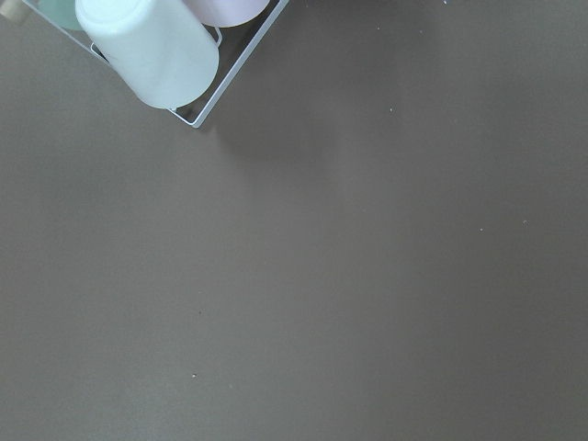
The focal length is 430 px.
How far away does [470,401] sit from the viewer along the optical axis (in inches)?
15.55

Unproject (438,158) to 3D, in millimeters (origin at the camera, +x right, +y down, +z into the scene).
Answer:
(134, -60, 399)

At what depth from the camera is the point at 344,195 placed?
0.406 m

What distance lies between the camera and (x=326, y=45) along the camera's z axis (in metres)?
0.409

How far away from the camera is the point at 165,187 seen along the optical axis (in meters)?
0.423

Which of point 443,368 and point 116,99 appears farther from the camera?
point 116,99

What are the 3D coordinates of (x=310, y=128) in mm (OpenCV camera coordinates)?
(15, -91, 410)

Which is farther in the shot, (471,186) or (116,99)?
(116,99)

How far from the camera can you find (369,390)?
40.3 cm

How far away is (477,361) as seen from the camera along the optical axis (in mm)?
394

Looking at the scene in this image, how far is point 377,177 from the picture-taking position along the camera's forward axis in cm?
40.4

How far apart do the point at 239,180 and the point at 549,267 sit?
0.982 feet

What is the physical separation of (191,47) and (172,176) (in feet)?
0.505

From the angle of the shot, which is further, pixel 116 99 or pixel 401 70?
pixel 116 99

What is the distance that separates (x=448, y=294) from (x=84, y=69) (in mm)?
420

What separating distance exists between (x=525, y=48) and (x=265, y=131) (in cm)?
25.2

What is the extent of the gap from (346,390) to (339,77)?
29.7 centimetres

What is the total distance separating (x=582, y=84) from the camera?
38.7 centimetres

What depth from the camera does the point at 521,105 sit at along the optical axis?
1.286 feet

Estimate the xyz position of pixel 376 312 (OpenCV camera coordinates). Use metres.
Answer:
(0.077, 0.085, 0.403)

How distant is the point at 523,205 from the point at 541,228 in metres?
0.027
